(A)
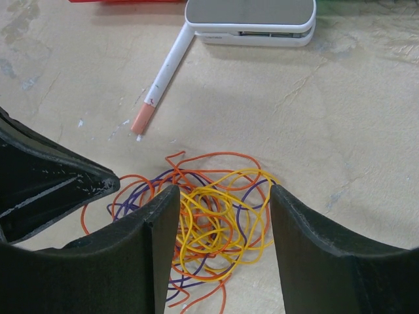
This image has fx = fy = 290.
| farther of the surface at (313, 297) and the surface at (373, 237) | The surface at (373, 237) |
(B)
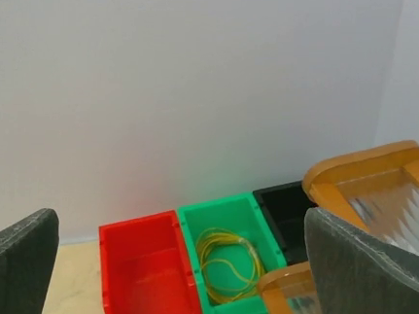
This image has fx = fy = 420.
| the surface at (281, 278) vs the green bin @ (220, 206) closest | The surface at (281, 278) |
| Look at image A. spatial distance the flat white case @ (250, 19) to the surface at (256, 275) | 21 centimeters |
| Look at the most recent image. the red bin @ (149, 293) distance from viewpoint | 62 centimeters |
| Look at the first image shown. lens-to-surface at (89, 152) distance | 30 centimeters |
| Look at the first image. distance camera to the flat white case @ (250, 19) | 22 centimeters |
